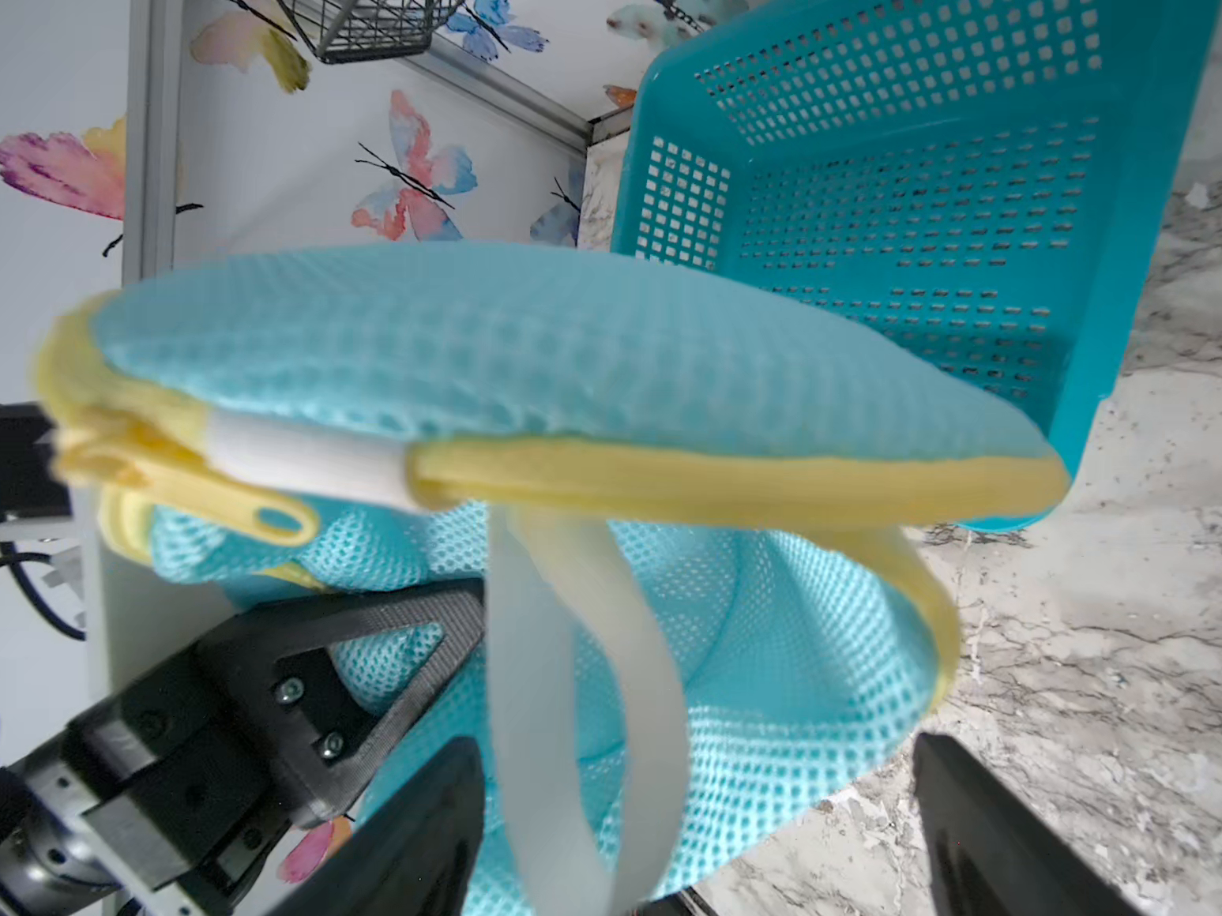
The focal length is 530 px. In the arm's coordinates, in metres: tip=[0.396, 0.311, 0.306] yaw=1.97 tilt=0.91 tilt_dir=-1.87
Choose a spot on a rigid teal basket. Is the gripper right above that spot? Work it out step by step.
Rigid teal basket: pixel (911, 163)
Spot straight below the gripper: (1055, 595)
Offset right in the image ≈ -0.072 m
Offset up in the image ≈ 0.270 m
Image right, in the arm's axes = (cos(yaw), sin(yaw)) = (cos(1.97), sin(1.97)) = (-0.389, 0.921)
Image up, in the arm's axes = (-sin(yaw), cos(yaw)) = (-0.921, -0.389)
Move = offset right × image right + offset up × image up = -0.072 × (-0.389, 0.921) + 0.270 × (-0.921, -0.389) = (-0.221, -0.171) m
Target = tip + move = (0.396, 0.311) + (-0.221, -0.171) = (0.175, 0.140) m
Distance to move = √((-0.221)² + (-0.171)²) = 0.279 m
Lined up (within 0.02 m)? 0.279 ≥ 0.02, so no
